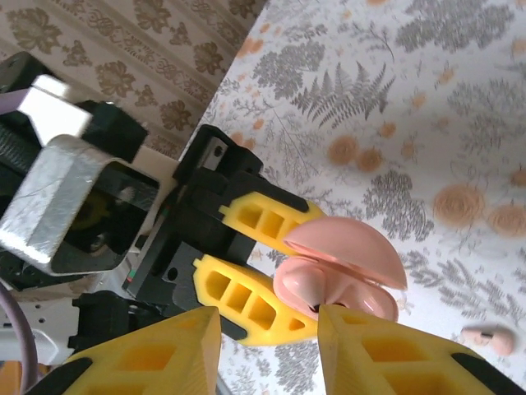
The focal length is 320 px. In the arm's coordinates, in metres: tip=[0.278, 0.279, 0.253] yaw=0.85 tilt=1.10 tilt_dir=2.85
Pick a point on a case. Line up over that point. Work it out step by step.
Case: at (366, 303)
Going straight down, the gripper lands at: (459, 348)
Gap right in the picture ≈ 0.013 m (as if seen from straight overhead; perspective puts the point's pixel left of the landing spot)
Gap up in the picture ≈ 0.008 m
Picture right, in the arm's axes = (cos(yaw), sin(yaw)) = (cos(0.85), sin(0.85)) = (0.660, 0.751)
Picture up, in the arm's axes = (-sin(yaw), cos(yaw)) = (-0.751, 0.660)
Move = gap right * picture right + gap up * picture up = 0.013 * (0.660, 0.751) + 0.008 * (-0.751, 0.660) = (0.003, 0.015) m
New position = tip + move = (0.278, 0.279) + (0.003, 0.015) = (0.281, 0.294) m
Length of the move = sqrt(0.003^2 + 0.015^2) = 0.015 m
Already lined up (within 0.02 m)? 0.015 < 0.02, so yes
